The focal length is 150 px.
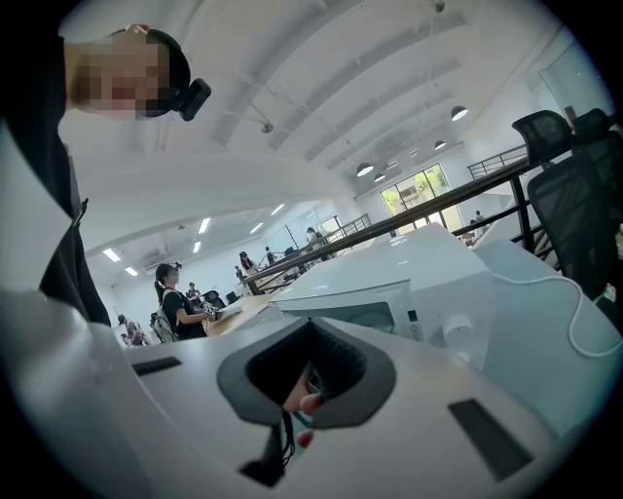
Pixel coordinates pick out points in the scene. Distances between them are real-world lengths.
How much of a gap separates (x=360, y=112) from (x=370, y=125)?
0.628 metres

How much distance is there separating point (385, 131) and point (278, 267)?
17.426 ft

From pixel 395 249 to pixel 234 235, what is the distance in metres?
5.502

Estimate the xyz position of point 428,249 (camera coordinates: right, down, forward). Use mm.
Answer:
(213, 5, 229)

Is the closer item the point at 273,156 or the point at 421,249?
the point at 421,249

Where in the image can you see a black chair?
(573,194)

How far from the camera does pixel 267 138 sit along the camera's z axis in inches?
118.69

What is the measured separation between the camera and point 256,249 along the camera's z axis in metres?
5.148

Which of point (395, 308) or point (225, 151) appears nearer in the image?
point (395, 308)

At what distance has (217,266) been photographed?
4.577 metres

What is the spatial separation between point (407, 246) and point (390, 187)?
6.417m

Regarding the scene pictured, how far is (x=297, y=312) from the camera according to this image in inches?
15.65

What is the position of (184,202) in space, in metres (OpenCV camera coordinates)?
(-1.887, -0.652, 1.736)

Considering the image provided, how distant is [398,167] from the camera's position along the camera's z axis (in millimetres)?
5078

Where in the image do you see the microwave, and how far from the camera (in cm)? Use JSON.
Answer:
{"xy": [409, 283], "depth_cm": 17.7}

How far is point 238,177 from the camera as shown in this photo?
2.537 meters

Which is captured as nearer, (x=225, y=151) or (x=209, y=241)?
(x=225, y=151)

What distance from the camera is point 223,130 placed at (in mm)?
2146

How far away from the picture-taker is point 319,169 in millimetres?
4888
